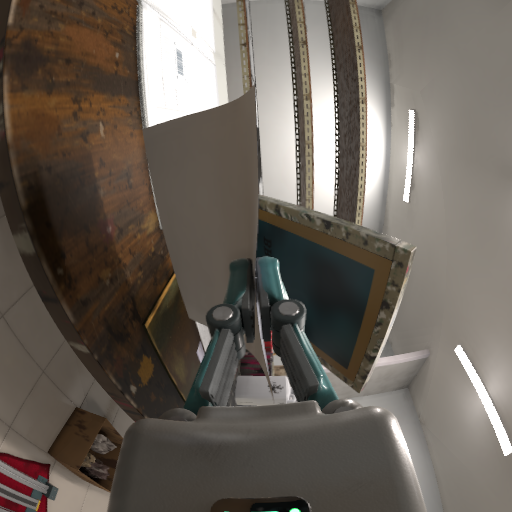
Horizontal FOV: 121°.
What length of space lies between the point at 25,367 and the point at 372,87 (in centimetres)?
420.4

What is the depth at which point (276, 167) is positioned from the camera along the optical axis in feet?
10.53

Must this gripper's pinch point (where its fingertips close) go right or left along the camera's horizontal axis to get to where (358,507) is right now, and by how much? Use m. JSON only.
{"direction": "right", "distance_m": 0.020}

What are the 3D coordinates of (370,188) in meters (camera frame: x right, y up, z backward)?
(1.702, 1.003, -3.239)

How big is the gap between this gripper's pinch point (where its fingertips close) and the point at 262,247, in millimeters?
685

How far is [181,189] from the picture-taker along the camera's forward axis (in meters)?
0.18

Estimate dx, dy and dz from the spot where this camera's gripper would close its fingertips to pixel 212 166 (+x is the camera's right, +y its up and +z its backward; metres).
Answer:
(-0.028, 0.077, -0.015)

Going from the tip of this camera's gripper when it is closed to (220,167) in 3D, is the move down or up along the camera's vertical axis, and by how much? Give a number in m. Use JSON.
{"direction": "up", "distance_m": 0.074}

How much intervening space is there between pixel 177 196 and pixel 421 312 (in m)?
3.09

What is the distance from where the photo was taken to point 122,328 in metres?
0.22

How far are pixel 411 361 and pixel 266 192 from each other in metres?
2.91

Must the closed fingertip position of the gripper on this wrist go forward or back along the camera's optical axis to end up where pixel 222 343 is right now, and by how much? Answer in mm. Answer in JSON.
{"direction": "back", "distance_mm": 49}

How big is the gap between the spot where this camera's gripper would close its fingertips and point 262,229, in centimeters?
65.5

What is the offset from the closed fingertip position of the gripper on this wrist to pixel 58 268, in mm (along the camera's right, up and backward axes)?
(-150, 9, -6)

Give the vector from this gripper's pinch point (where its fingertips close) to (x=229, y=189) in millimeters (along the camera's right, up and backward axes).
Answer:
(-16, 60, -12)

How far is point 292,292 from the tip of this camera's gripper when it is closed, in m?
0.64

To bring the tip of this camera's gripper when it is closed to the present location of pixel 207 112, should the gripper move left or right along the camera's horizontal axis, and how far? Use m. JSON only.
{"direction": "left", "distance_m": 0.030}

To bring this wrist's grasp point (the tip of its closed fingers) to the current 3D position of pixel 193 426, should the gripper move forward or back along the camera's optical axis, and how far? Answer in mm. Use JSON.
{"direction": "back", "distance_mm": 88}

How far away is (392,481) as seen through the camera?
1.11 inches

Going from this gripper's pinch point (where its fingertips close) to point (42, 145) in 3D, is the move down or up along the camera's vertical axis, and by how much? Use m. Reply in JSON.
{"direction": "up", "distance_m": 0.098}
